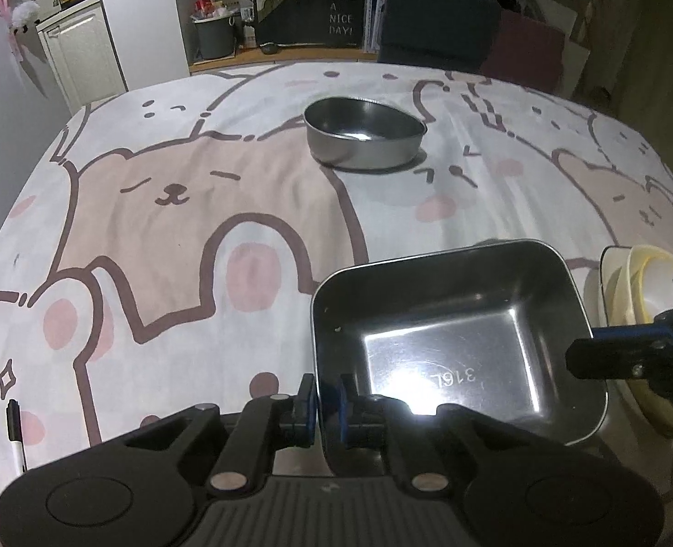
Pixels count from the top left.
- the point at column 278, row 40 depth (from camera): 1677 millimeters.
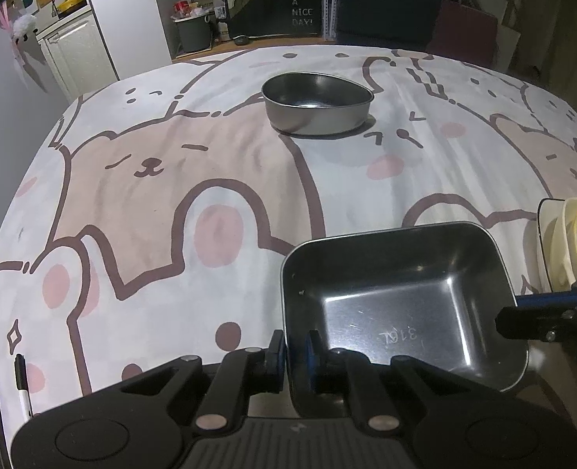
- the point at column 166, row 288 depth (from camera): 217 millimeters.
